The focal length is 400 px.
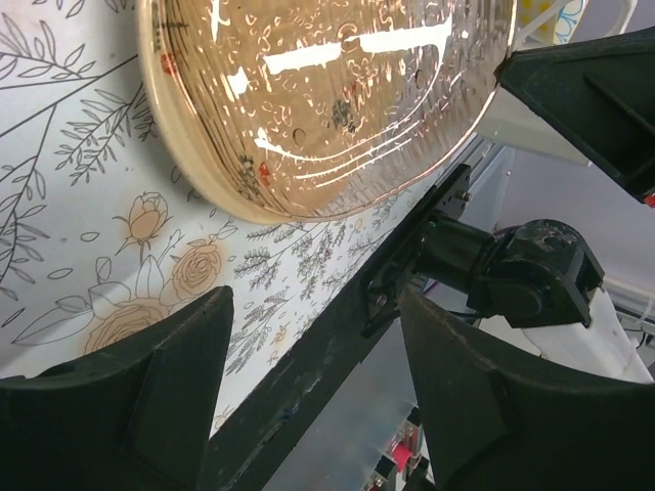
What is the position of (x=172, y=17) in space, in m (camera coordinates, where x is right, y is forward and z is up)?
(-0.046, 0.124, 0.072)

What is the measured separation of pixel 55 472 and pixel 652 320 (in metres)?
0.753

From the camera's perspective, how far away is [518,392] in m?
0.062

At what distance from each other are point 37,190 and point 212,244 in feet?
0.250

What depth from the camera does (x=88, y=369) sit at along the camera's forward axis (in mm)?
74

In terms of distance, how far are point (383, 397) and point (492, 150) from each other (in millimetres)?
349

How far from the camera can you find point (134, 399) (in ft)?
0.237

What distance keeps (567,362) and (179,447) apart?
343 millimetres

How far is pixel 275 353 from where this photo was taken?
0.268 m

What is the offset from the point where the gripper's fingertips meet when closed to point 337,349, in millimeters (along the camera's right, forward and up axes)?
(17, 198, -68)

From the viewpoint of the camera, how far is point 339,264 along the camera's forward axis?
0.292 metres

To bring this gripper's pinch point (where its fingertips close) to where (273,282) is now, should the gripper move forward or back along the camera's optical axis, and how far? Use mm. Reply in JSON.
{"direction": "forward", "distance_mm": 86}

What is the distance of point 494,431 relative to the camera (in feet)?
0.228

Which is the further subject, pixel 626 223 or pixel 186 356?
pixel 626 223

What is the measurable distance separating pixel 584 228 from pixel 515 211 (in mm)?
102

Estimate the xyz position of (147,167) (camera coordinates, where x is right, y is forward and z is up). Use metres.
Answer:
(-0.063, 0.146, 0.030)

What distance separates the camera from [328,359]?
341mm

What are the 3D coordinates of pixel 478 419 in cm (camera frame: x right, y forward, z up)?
(3.1, 7.7, -3.3)

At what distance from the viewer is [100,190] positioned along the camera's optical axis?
0.136m

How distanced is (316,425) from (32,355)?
28.9 cm

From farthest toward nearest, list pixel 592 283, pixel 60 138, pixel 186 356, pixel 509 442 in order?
1. pixel 592 283
2. pixel 60 138
3. pixel 186 356
4. pixel 509 442

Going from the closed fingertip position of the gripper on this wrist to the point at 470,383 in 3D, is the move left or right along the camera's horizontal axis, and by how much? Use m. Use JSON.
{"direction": "right", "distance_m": 0.032}

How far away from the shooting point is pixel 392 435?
0.687 m

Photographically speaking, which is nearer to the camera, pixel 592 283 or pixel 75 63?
pixel 75 63

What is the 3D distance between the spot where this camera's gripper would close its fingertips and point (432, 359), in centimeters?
5.4

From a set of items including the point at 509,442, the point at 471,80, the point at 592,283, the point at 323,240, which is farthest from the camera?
the point at 592,283

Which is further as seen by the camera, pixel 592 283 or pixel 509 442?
pixel 592 283
